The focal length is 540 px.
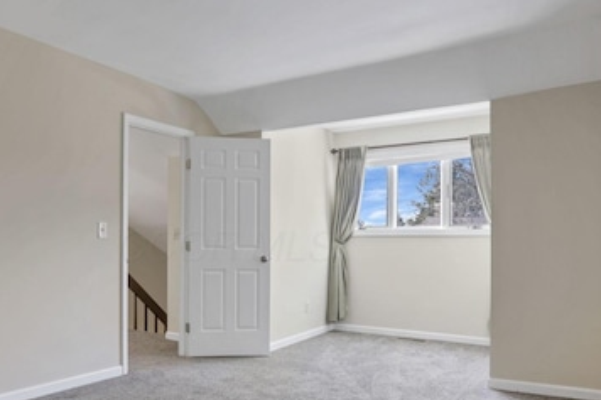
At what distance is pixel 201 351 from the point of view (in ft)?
16.0

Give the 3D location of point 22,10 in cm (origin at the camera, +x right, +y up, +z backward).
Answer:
(-167, 113, -317)

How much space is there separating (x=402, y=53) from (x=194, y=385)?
2868mm

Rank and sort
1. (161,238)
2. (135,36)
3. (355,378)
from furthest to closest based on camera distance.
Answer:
1. (161,238)
2. (355,378)
3. (135,36)

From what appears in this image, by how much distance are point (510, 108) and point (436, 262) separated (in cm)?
245

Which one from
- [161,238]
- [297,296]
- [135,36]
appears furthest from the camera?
[161,238]

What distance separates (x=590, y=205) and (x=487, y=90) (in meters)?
1.07

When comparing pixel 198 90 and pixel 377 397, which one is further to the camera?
pixel 198 90

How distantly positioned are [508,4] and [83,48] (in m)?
2.74

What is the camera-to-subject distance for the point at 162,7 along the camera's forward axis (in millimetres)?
3233

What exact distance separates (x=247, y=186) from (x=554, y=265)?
8.49 feet

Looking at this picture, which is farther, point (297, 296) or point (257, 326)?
point (297, 296)

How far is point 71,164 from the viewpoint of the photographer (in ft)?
12.5

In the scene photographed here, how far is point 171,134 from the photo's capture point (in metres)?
4.91

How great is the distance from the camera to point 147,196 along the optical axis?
656cm

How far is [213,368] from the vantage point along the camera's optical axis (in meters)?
4.45

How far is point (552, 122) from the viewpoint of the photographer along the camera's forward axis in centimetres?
418

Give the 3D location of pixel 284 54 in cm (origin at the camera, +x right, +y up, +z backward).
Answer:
(-14, 105, -409)

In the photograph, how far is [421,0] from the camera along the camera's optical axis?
10.8 ft

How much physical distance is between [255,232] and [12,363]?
2.48m

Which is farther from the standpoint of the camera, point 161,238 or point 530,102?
point 161,238

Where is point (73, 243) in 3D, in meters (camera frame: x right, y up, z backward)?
(-1.66, -0.32, -3.78)

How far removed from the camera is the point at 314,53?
408 cm
